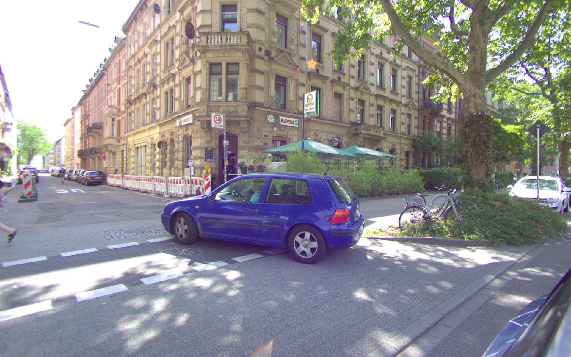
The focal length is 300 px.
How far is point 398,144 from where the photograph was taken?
28874mm

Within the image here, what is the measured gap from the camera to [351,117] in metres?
23.9

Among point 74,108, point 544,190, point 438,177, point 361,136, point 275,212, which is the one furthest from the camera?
point 74,108

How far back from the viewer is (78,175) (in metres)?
35.3

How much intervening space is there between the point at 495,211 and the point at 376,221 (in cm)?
286

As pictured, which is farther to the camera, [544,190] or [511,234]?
[544,190]

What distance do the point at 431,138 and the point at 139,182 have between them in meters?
26.9

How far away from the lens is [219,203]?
5395 millimetres

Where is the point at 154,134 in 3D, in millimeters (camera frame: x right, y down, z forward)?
(-10689, -3299, 24866)

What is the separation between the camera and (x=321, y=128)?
21.8 m

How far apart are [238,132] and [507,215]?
13804 millimetres

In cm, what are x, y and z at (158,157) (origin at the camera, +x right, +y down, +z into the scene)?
(-1004, -137, 2418)

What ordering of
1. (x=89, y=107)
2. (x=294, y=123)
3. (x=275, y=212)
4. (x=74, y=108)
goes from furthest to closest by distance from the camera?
(x=74, y=108) → (x=89, y=107) → (x=294, y=123) → (x=275, y=212)

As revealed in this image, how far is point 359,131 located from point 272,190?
19427 millimetres

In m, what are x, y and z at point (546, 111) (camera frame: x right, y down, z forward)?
(21.13, -4.88, 23.56)

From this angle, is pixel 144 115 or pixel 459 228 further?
pixel 144 115

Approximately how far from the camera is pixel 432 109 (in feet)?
106

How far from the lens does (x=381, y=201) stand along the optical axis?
14090 mm

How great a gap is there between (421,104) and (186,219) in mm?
31714

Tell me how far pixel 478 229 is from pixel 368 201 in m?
7.62

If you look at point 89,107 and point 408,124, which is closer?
point 408,124

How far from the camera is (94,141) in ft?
163

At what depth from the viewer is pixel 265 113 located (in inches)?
714
